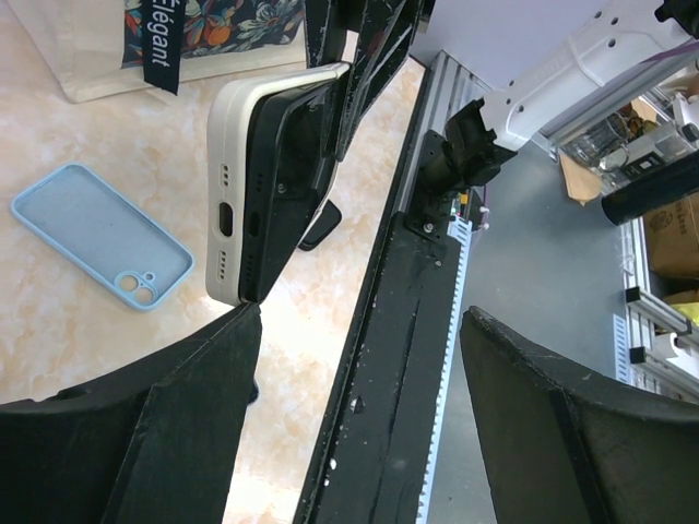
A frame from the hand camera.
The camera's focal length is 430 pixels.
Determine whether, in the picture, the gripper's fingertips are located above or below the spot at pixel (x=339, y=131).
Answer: Below.
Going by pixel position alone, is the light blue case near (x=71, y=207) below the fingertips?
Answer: No.
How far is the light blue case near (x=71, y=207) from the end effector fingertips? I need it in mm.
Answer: 367 millimeters.
